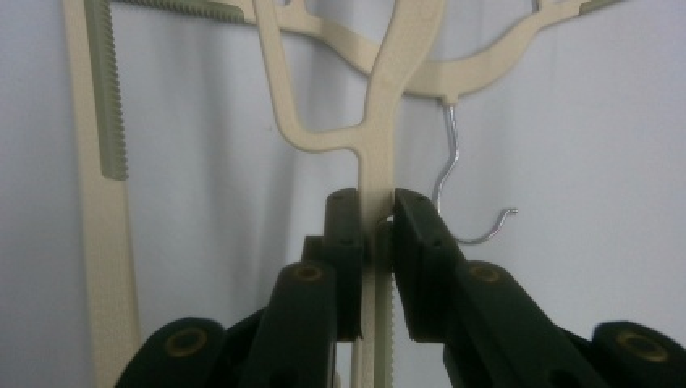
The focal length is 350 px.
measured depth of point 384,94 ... 10.0 cm
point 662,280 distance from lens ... 23.9 cm
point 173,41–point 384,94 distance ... 10.7 cm
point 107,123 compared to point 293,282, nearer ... point 293,282
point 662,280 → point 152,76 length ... 33.2 cm
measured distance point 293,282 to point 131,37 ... 14.0 cm
